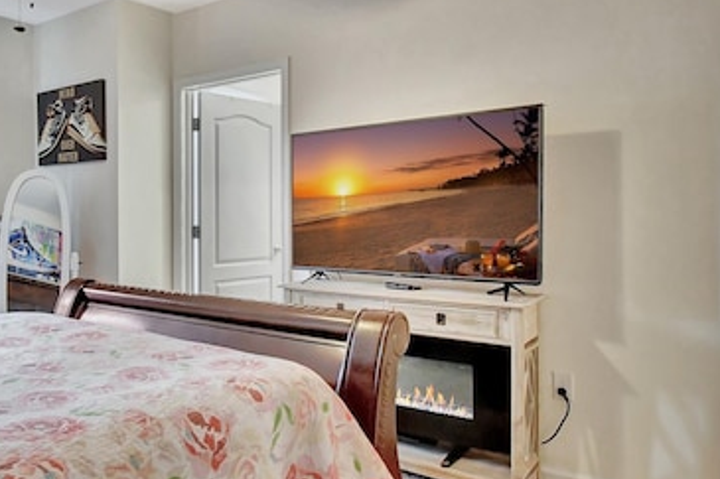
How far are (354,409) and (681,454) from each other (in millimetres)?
1723

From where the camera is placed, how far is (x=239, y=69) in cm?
387

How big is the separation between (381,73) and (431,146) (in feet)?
1.96

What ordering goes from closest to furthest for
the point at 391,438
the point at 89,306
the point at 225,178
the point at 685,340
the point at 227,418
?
the point at 227,418 < the point at 391,438 < the point at 89,306 < the point at 685,340 < the point at 225,178

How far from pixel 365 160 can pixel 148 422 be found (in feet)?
7.47

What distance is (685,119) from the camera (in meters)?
2.74

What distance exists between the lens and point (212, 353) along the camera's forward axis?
163 cm

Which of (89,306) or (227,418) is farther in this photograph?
(89,306)

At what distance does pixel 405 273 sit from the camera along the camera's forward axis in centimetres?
309

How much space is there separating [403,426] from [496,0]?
1.99m

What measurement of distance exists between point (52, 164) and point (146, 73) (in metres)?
0.90

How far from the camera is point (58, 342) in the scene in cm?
175

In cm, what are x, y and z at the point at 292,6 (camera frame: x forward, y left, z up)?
(372, 39, 129)

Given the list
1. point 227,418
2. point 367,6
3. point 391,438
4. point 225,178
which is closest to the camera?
point 227,418

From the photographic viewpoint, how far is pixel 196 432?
1.17 metres

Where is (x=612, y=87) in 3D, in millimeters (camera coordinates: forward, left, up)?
(2874, -994, 599)

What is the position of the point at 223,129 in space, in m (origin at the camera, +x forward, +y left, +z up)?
(4.35, 0.93, 0.74)

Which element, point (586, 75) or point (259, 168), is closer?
point (586, 75)

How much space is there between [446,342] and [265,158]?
2350 mm

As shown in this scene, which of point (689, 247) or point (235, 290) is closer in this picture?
point (689, 247)

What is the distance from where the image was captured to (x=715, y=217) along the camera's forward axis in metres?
2.67

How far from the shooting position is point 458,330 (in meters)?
2.80

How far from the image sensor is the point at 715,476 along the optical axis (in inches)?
104
